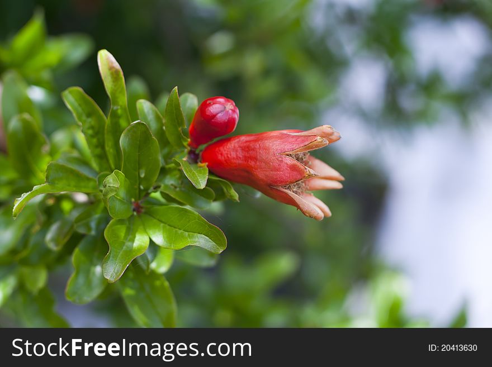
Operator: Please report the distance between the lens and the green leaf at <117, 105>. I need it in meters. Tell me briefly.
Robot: Looks like 0.195 m.
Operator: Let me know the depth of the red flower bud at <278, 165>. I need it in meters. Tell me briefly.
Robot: 0.173 m.
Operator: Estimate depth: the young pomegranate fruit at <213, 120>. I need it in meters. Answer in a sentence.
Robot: The depth is 0.182 m.
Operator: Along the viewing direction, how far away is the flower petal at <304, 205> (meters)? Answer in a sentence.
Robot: The flower petal at <304, 205> sits about 0.172 m away.
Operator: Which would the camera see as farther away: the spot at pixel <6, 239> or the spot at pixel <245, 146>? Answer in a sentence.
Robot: The spot at pixel <6, 239> lies farther out.
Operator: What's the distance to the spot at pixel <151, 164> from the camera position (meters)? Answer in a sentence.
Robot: I'd estimate 0.188 m.
